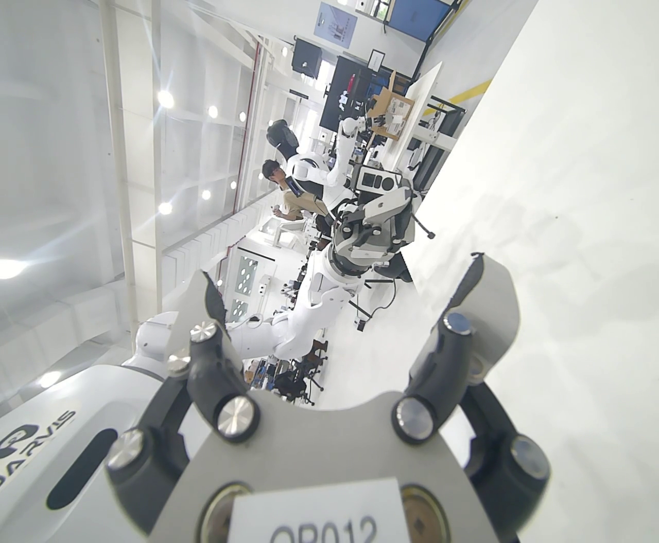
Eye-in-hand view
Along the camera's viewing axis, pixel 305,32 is three hundred thirty-eight centimetres out.
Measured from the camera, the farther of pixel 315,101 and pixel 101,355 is pixel 315,101.
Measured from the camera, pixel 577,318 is seventeen centimetres away.
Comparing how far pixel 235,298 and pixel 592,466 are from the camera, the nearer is pixel 592,466.
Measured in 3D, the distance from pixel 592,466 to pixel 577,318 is nine centimetres.
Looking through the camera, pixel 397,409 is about six centimetres away.
